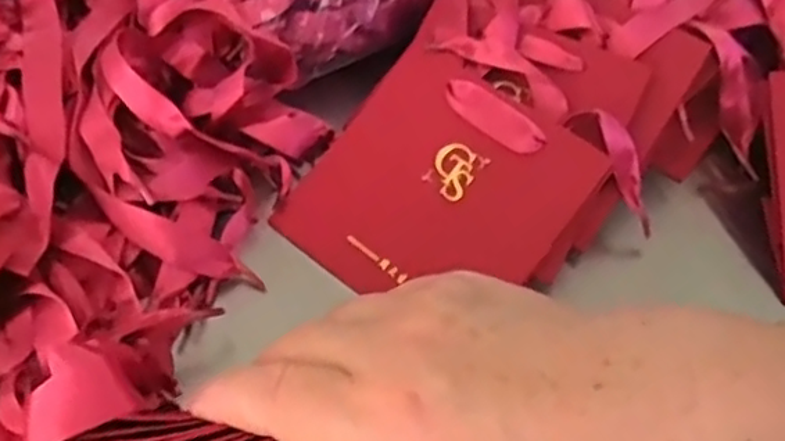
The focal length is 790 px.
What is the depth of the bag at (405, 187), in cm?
44.5
